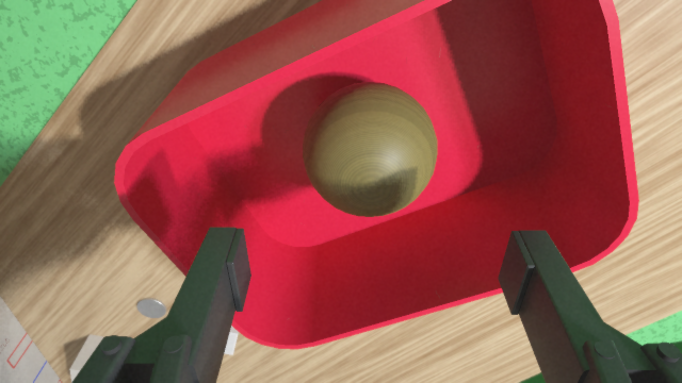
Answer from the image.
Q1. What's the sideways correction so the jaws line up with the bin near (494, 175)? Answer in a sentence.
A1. With respect to the gripper tips, the lateral displacement of the bin near (494, 175) is 3.1 inches right.

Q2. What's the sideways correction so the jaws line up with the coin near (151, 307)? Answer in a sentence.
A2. With respect to the gripper tips, the lateral displacement of the coin near (151, 307) is 6.3 inches left.

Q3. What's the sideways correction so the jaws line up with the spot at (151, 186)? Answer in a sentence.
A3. With respect to the gripper tips, the lateral displacement of the spot at (151, 186) is 3.9 inches left.

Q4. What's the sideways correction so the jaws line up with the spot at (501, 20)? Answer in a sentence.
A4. With respect to the gripper tips, the lateral displacement of the spot at (501, 20) is 2.6 inches right.

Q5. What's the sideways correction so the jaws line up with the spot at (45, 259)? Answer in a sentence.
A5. With respect to the gripper tips, the lateral displacement of the spot at (45, 259) is 8.9 inches left.

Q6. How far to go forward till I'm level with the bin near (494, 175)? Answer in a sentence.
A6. In the gripper's forward direction, the gap from the tips to the bin near (494, 175) measures 4.6 inches.

